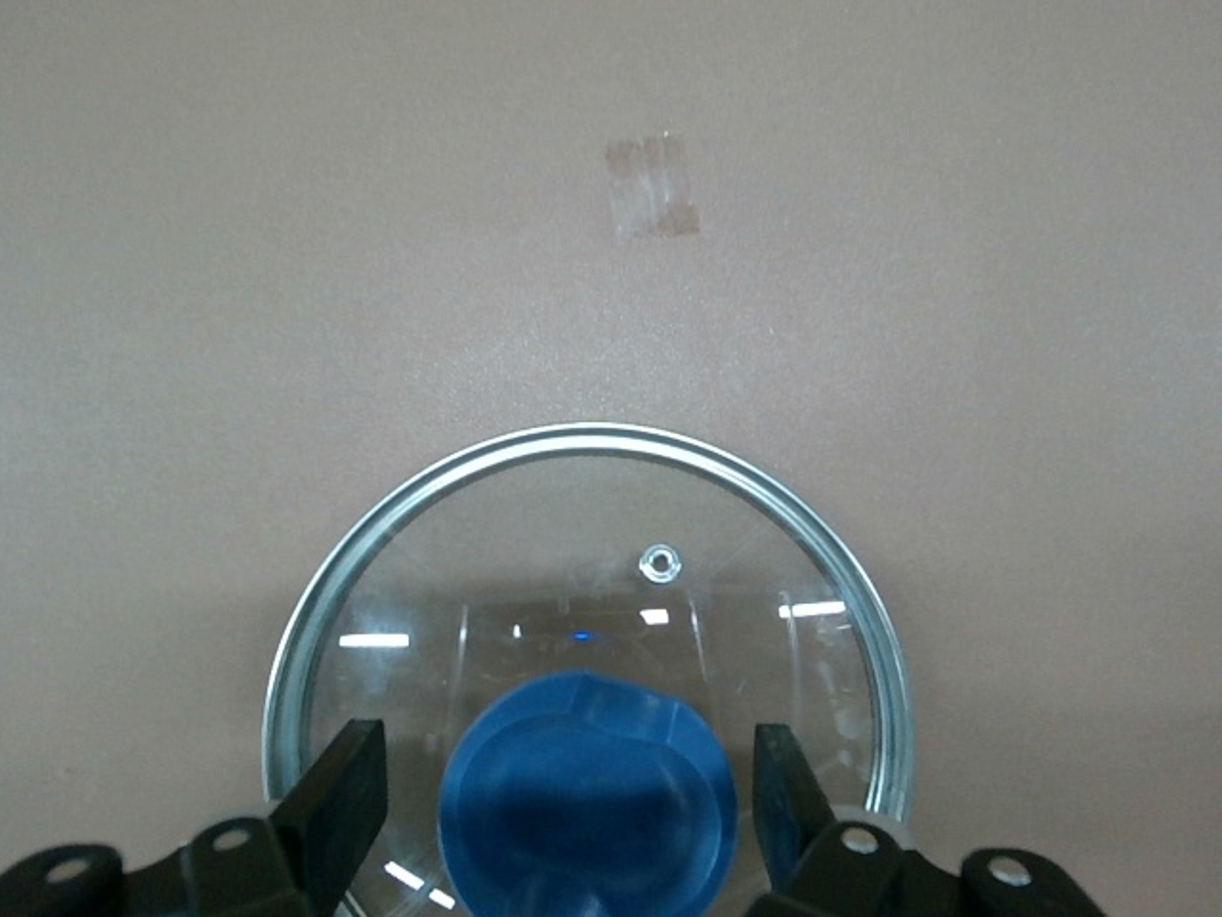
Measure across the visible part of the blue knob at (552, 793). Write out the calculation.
True size ≈ 6.0 cm
Endpoints: (440, 793), (734, 793)
Apparent size = 734 - 440 = 294 px
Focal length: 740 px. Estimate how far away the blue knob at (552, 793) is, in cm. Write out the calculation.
Distance from the camera = focal length × true size / apparent size = 740 × 6.0 / 294 = 15.1 cm
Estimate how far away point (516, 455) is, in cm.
20.2
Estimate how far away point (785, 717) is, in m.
0.202
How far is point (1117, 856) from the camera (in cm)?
20.4
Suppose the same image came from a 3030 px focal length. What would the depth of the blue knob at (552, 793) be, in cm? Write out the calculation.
Distance from the camera = focal length × true size / apparent size = 3030 × 6.0 / 294 = 61.8 cm
